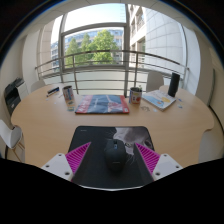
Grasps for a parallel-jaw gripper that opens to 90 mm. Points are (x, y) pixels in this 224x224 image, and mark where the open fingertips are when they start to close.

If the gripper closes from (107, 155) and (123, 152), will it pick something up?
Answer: No

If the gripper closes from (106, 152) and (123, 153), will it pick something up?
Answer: No

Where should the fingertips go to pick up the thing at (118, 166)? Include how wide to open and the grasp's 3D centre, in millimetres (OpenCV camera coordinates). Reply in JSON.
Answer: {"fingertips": [[101, 152], [128, 152]], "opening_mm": 83, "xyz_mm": [9, 126, 249]}

